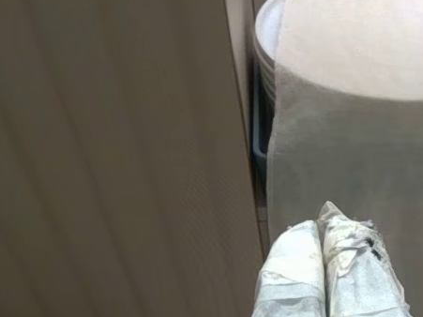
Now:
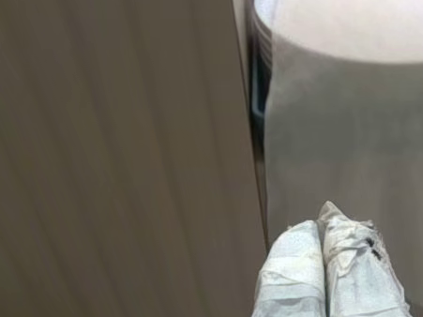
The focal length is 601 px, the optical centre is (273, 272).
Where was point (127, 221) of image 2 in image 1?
[116, 268]
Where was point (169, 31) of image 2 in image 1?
[159, 70]
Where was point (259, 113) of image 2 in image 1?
[261, 153]
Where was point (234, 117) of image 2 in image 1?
[233, 162]
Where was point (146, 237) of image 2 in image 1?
[137, 284]
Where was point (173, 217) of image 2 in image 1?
[167, 263]
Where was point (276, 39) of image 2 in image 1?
[279, 70]
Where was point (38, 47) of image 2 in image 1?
[12, 87]
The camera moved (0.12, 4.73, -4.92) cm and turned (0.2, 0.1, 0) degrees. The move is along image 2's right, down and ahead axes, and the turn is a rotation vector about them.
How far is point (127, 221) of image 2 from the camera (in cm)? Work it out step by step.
Match in image 1: (116, 268)
Lens distortion: small
Without the rotation = (116, 268) rotated by (-0.2, -0.1, 0) degrees = (115, 270)
Shift in y = 270 - 221 = 49 px
Pixels from centre = 270 - 272 = -2 px
Depth = (focal length * move down - pixels from centre * move ahead) / shift = (601 * 4.73 - (-2) * (-4.92)) / 49 = (2842.73 - 9.84) / 49 = 2832.89 / 49 = 57.8 cm
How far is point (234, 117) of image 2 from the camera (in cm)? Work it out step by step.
Match in image 1: (233, 162)
Lens distortion: small
Without the rotation = (233, 162) rotated by (-0.2, -0.1, 0) degrees = (232, 164)
Shift in y = 164 - 117 = 47 px
Pixels from centre = 164 - 272 = -108 px
Depth = (focal length * move down - pixels from centre * move ahead) / shift = (601 * 4.73 - (-108) * (-4.92)) / 47 = (2842.73 - 531.36) / 47 = 2311.37 / 47 = 49.2 cm
